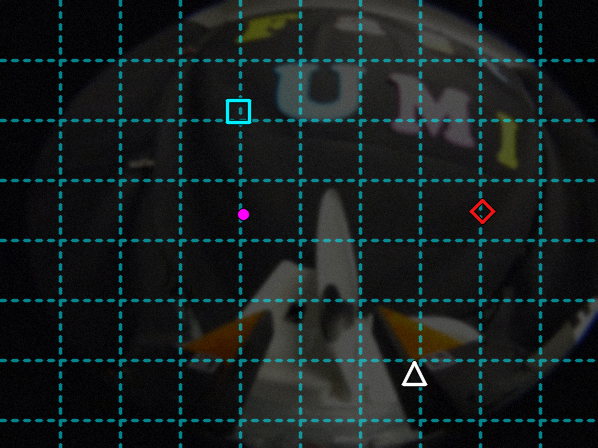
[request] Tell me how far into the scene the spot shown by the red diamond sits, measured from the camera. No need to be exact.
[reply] 582 millimeters
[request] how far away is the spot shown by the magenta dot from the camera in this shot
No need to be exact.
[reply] 725 millimeters
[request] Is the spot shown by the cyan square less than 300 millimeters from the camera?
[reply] no
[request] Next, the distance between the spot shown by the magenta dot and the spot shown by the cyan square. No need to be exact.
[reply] 442 millimeters
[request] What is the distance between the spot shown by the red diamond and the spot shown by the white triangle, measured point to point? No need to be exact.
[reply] 882 millimeters
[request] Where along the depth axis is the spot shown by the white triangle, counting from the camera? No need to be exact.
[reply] 55 millimeters
